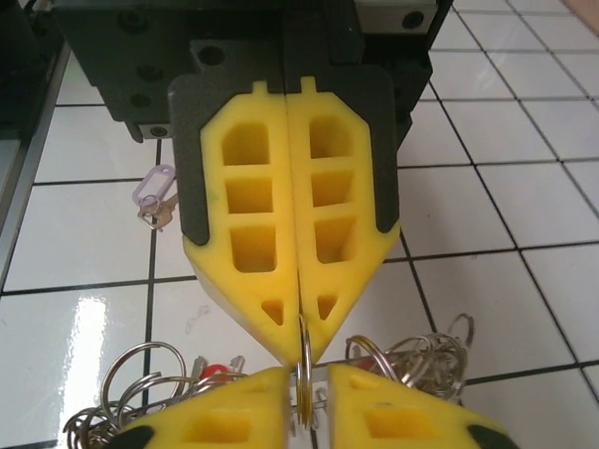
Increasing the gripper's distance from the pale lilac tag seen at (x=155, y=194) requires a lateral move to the right.
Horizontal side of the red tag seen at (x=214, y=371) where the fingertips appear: right
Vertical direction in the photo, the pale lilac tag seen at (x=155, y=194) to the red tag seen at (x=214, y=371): down.
